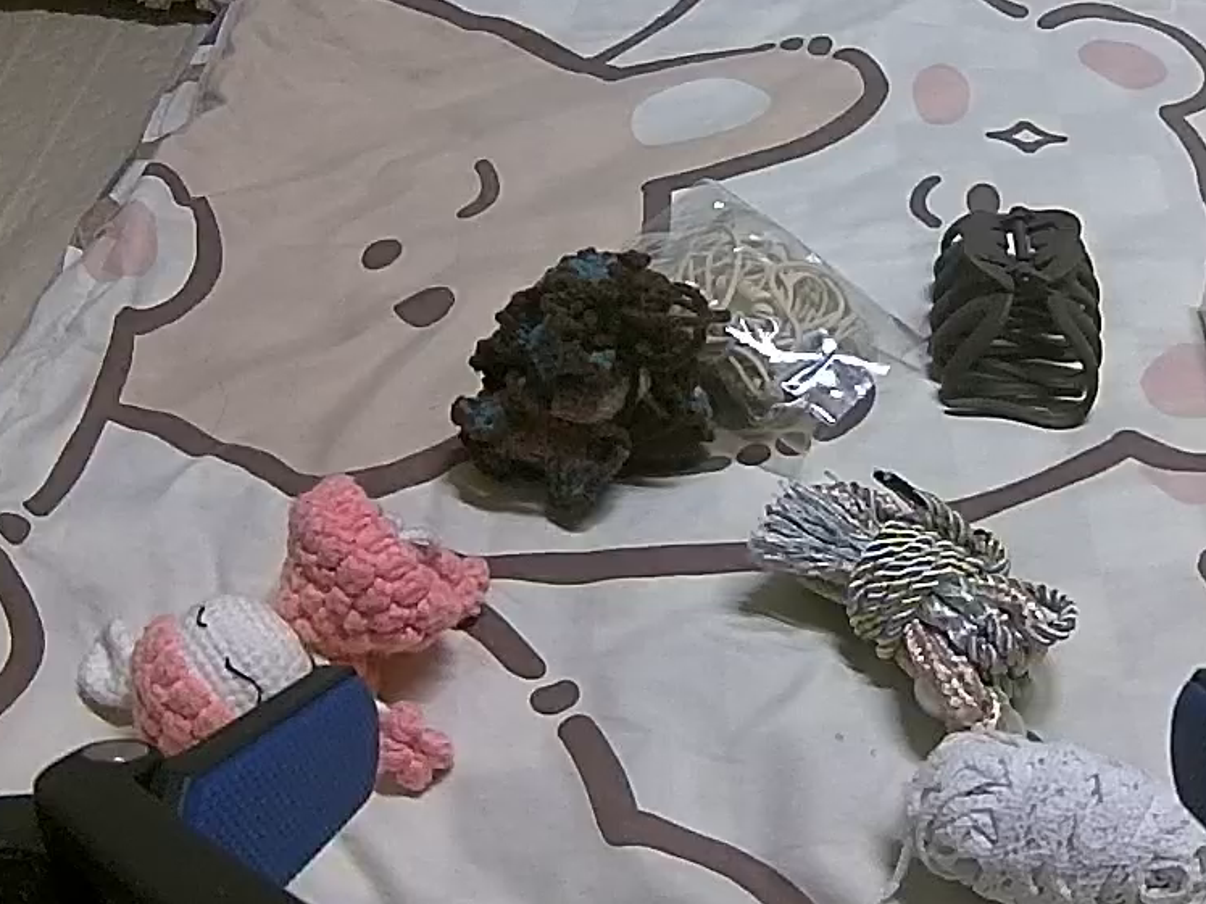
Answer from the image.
Would a robot that believes the grey yarn ball is further left than the pink crochet toy in this view be mistaken?
Yes.
Which side, right or left, should the arm veer to avoid clipping the grey yarn ball?
Left.
Would the test x < width / 2 evaluate to true for the pink crochet toy?
Yes.
If you slide a sheet of paper up over the printed photo from its bottom edge, which of the pink crochet toy or the dark brown scrunchie gets hidden first?
The pink crochet toy.
